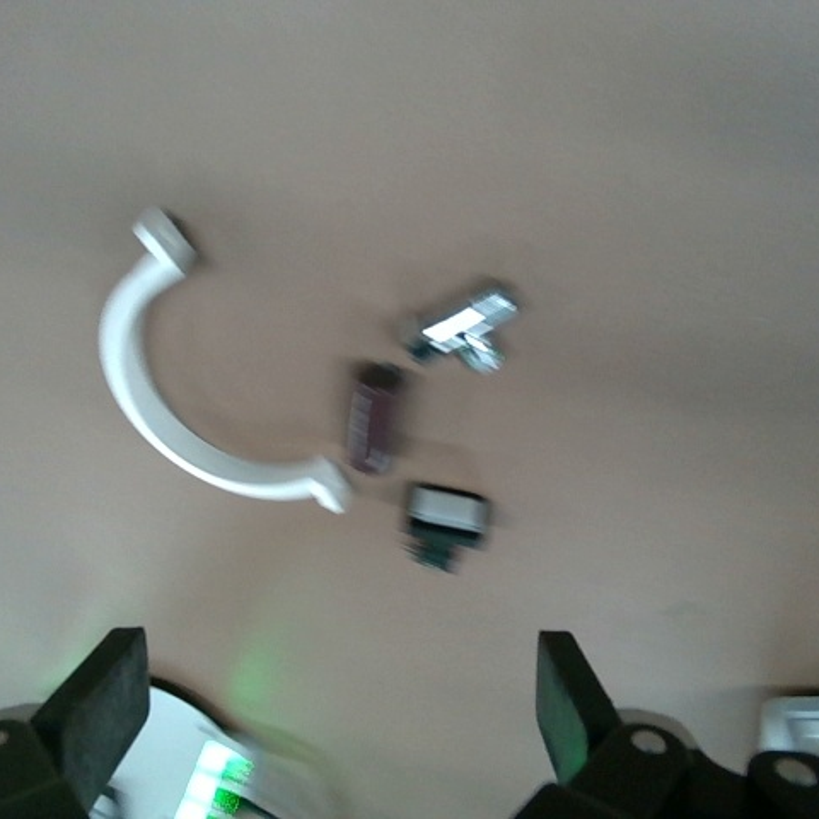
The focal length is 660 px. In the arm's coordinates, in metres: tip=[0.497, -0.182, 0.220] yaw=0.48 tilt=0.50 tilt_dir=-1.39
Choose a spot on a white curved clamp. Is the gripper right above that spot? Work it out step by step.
White curved clamp: pixel (156, 417)
Spot straight below the gripper: (429, 309)
Gap right in the picture ≈ -0.169 m
Gap up in the picture ≈ -0.077 m
Picture right, in the arm's axes = (cos(yaw), sin(yaw)) = (cos(0.48), sin(0.48)) = (0.887, 0.462)
Picture up, in the arm's axes = (-sin(yaw), cos(yaw)) = (-0.462, 0.887)
Move = gap right × picture right + gap up × picture up = -0.169 × (0.887, 0.462) + (-0.077) × (-0.462, 0.887) = (-0.114, -0.146) m
Goal = tip + move = (0.497, -0.182) + (-0.114, -0.146) = (0.383, -0.328) m
Distance to move = √((-0.114)² + (-0.146)²) = 0.185 m
Lined up (within 0.02 m)? 0.185 ≥ 0.02, so no
